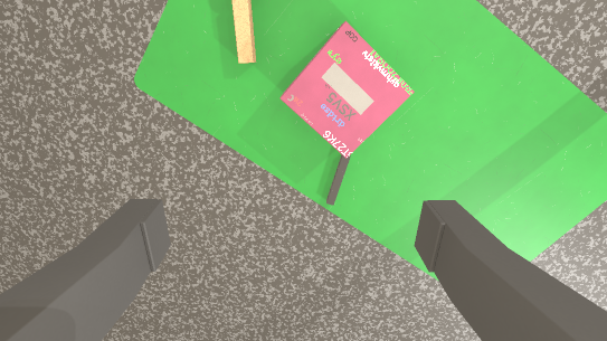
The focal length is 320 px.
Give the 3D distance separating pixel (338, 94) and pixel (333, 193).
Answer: Around 154 mm
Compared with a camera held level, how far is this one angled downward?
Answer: Around 69 degrees
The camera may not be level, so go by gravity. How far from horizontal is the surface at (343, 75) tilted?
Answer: Around 0 degrees
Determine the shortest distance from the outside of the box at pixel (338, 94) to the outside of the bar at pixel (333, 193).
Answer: Around 11 mm
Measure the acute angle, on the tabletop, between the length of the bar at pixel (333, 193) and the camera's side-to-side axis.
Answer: Around 75 degrees
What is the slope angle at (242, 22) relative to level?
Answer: Around 0 degrees
